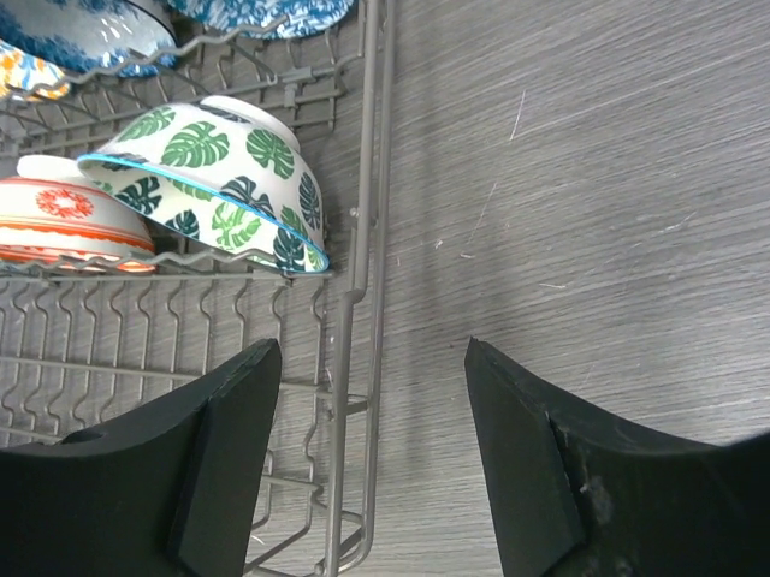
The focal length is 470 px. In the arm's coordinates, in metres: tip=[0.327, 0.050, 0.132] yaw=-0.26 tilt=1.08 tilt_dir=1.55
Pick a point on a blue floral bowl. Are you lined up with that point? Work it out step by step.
Blue floral bowl: pixel (78, 35)
Spot straight below the gripper: (461, 357)
Offset right in the image ≈ -0.264 m
Offset up in the image ≈ 0.234 m
Image right, in the arm's axes = (cos(yaw), sin(yaw)) = (cos(-0.26), sin(-0.26)) = (0.966, -0.257)
Image up, in the arm's axes = (-sin(yaw), cos(yaw)) = (0.257, 0.966)
Move = offset right * image right + offset up * image up = -0.264 * (0.966, -0.257) + 0.234 * (0.257, 0.966) = (-0.195, 0.294) m
Goal = tip + move = (0.327, 0.050) + (-0.195, 0.294) = (0.132, 0.344) m
Length of the move = sqrt((-0.195)^2 + 0.294^2) = 0.353 m
Lined up (within 0.02 m)? 0.353 >= 0.02, so no
